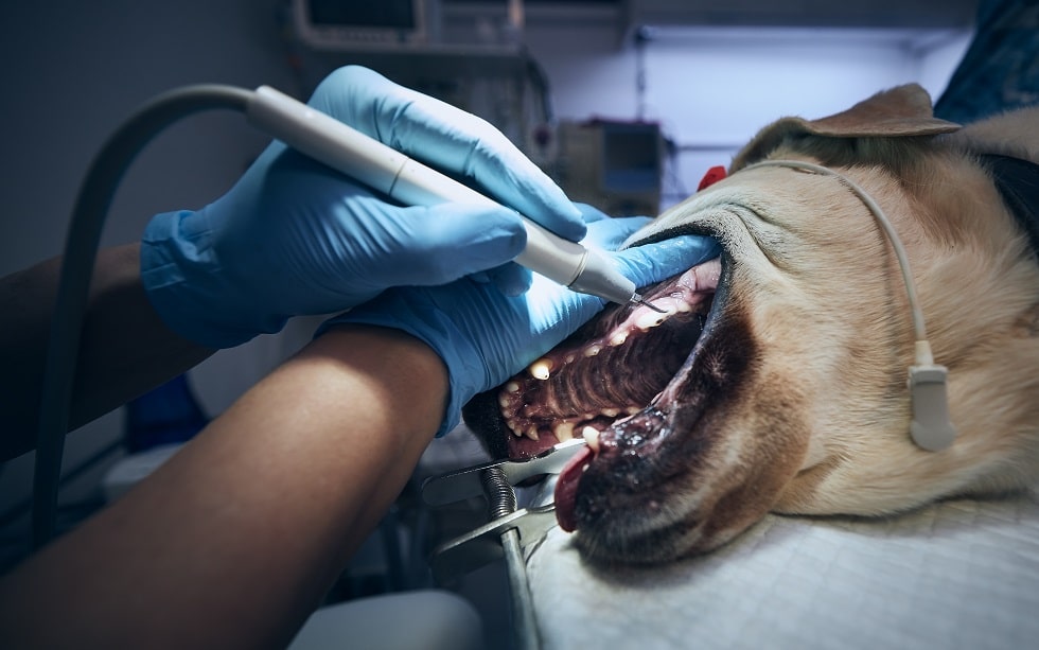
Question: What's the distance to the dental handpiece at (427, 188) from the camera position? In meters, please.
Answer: 0.214 m

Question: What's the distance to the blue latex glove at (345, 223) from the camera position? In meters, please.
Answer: 0.218 m

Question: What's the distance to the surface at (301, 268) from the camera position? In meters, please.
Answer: 0.228 m

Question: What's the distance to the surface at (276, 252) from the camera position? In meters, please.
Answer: 0.226 m

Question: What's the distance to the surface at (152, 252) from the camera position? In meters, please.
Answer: 0.243 m

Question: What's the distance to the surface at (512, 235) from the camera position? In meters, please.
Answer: 0.219 m

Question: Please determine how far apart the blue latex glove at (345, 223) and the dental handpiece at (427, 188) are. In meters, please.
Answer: 0.037 m

